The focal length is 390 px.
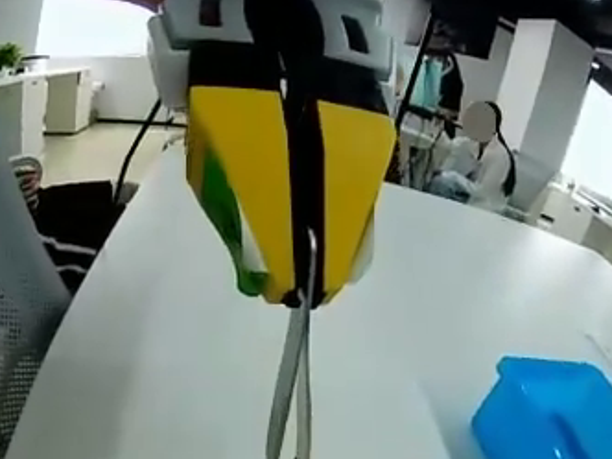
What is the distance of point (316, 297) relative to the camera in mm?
78

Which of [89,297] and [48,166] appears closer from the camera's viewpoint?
[89,297]

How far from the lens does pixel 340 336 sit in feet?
0.913

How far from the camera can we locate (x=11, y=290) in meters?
0.199

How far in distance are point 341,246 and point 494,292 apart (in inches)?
16.55

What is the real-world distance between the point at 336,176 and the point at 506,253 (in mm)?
598

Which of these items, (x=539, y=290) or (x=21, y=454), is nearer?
(x=21, y=454)

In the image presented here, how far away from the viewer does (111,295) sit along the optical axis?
0.839 ft

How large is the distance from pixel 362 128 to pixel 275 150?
0.082 feet

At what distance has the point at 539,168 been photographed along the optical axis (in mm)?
2153

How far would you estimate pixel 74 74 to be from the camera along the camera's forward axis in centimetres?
316.0

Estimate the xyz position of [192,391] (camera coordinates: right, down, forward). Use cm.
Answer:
(-6.3, 8.9, 19.7)

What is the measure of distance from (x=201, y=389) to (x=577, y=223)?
11.006 feet

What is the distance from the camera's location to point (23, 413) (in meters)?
0.146

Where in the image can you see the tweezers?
(290, 393)

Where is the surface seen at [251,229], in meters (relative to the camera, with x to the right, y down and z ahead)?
(-0.010, 0.000, 0.075)

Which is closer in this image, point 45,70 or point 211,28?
point 211,28

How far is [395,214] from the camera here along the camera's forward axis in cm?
59.3
